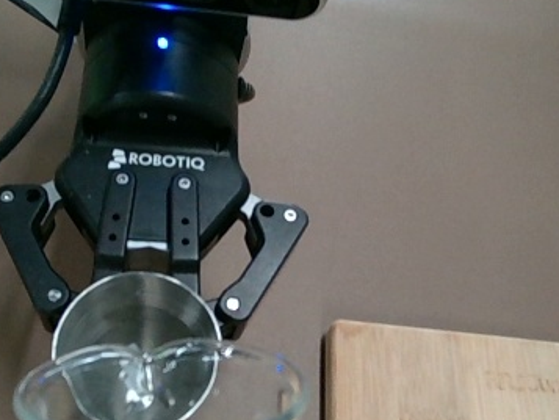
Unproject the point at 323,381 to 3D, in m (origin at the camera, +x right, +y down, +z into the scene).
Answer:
(0.024, 0.095, 0.335)

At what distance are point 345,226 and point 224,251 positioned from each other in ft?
0.265

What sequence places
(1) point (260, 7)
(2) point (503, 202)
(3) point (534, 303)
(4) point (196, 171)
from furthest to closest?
(2) point (503, 202), (3) point (534, 303), (4) point (196, 171), (1) point (260, 7)

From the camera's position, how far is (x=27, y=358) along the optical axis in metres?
0.313

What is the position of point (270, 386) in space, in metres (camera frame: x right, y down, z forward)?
(-0.002, 0.041, 0.141)

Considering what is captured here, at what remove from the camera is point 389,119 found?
0.449 metres

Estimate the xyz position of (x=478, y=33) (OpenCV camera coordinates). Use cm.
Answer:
(16.3, -14.5, 51.8)

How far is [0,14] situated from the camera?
0.441m

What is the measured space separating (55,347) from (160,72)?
0.393ft

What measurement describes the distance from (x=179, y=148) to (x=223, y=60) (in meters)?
0.043

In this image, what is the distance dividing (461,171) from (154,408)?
33.6 centimetres

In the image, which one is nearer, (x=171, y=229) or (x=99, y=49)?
(x=171, y=229)

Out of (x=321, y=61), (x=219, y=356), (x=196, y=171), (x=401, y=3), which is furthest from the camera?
(x=401, y=3)

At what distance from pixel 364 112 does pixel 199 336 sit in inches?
11.33

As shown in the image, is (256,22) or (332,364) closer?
(332,364)

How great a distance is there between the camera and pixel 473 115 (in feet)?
1.531

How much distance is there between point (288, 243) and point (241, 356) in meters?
0.105

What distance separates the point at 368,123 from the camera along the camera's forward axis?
44.4 cm

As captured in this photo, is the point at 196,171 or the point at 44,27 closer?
the point at 196,171

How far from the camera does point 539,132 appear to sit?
46.8cm

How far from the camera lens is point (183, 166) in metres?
0.255

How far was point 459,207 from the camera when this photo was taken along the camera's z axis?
16.43 inches

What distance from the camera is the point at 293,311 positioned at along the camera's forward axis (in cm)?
35.5
